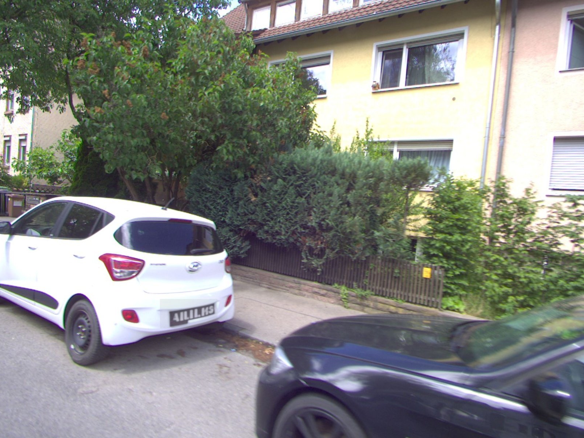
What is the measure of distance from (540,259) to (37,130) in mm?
22993

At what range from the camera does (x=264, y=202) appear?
6.59m

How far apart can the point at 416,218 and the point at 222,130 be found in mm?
5847

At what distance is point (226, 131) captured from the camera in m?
6.41

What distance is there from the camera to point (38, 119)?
64.7 feet

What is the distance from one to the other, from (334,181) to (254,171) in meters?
1.73

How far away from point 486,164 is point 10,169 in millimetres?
21002

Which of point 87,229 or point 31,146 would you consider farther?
point 31,146

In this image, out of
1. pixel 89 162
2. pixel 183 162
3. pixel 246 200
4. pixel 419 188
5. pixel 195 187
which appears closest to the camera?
pixel 419 188

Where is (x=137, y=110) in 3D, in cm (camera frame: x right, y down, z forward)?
(-223, -150, 536)

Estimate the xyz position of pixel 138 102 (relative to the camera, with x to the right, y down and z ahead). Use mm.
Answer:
(-2125, -1555, 5142)

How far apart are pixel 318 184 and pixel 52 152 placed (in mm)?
17411

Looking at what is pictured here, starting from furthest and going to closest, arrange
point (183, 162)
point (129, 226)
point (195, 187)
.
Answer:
1. point (183, 162)
2. point (195, 187)
3. point (129, 226)

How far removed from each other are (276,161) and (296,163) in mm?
556

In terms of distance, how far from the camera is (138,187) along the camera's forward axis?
10659 millimetres

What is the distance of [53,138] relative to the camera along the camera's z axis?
2034 centimetres

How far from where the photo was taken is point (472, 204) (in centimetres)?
554

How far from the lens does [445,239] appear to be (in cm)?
540

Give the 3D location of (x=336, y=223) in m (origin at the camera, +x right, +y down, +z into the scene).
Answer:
(0.72, 0.06, 5.80)

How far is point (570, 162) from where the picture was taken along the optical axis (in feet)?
26.4

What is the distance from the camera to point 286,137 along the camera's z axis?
7.29m

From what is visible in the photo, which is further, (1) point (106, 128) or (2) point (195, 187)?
(2) point (195, 187)
